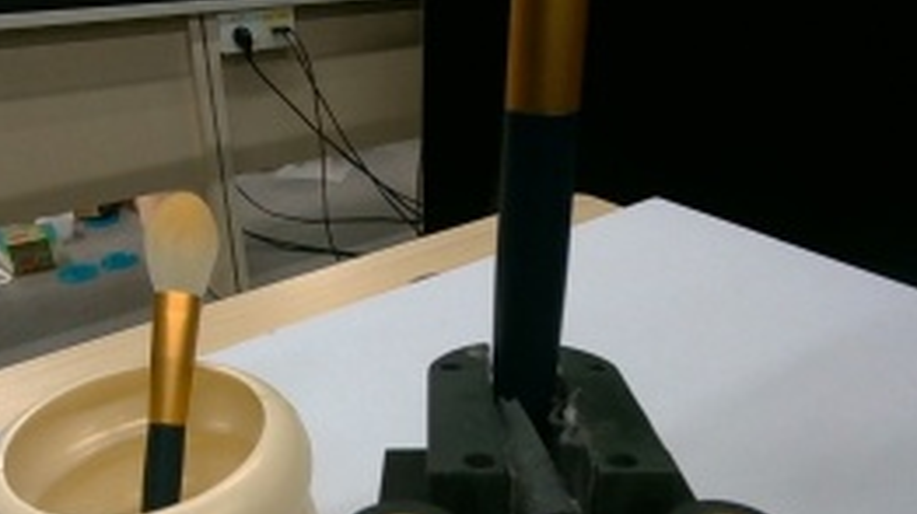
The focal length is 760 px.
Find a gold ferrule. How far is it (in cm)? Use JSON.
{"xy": [180, 305], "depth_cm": 25.9}
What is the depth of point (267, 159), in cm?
175.1
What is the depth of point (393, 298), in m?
0.527
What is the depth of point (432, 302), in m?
0.522
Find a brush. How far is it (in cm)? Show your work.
Position in the image: (180, 225)
Edge pixels: (177, 193), (184, 462)
Apparent size = √((184 − 177)² + (462 − 193)²) = 269 px
True size ≈ 9.2 cm
Distance = focal length × true size / apparent size = 760 × 9.2 / 269 = 26.0 cm
